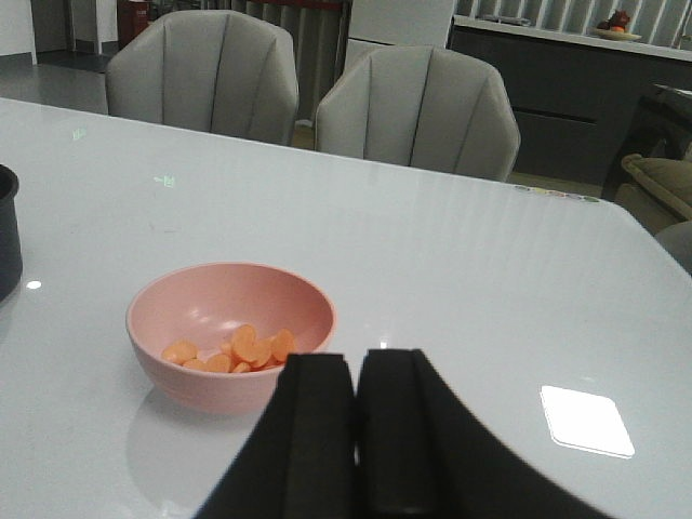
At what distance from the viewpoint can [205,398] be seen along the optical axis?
1.012 ft

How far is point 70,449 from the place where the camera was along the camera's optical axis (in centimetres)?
31.1

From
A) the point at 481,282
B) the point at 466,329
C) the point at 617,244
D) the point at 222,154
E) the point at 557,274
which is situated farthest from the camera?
the point at 222,154

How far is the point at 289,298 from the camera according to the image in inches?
16.25

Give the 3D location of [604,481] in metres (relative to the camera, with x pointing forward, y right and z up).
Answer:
(0.347, 0.169, -0.152)

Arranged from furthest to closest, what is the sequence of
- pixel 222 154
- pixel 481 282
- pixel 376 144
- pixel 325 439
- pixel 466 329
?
1. pixel 376 144
2. pixel 222 154
3. pixel 481 282
4. pixel 466 329
5. pixel 325 439

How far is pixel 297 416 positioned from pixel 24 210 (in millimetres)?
596

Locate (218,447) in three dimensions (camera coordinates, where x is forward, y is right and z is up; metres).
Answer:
(0.327, -0.076, -0.122)

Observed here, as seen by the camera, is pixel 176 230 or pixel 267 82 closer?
pixel 176 230

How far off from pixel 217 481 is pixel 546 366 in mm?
287

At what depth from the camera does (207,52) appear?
1.410m

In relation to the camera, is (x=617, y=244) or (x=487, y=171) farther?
(x=487, y=171)

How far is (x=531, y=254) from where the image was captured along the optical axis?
66.0cm

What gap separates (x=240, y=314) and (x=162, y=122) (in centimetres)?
115.2

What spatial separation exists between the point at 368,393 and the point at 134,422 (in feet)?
0.949

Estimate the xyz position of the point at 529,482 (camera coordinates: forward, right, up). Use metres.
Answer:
(0.071, 0.025, -0.031)

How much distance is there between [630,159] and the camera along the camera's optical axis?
1.662m

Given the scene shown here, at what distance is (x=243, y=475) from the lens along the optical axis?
2.95 inches

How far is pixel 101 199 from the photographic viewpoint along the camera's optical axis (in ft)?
2.071

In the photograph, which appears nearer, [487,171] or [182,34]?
[487,171]

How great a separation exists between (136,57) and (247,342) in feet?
3.859

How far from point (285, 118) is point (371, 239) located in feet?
2.498

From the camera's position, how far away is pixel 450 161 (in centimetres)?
134.2
